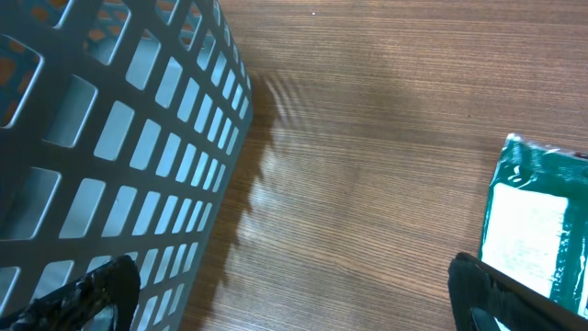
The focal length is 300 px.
Estimate the true distance between pixel (119, 304) and pixel (445, 79). Round it. Don't use digits.
thirty-three centimetres
Estimate the true distance between pixel (566, 24) and pixel (84, 207). Round it. Don't use digits.
fifty-three centimetres
Estimate the true distance between pixel (390, 108) and pixel (20, 289). Round it. Don't use digits.
thirty centimetres
what is distance of pixel (173, 301) to the camera
Round it. Don't use digits.
twenty-five centimetres
From the camera, how far is pixel (84, 207)? Round it. Don't use digits.
thirty-three centimetres
Give the depth of pixel (119, 304) relative to the camera. Round it. Don't use digits.
eight centimetres
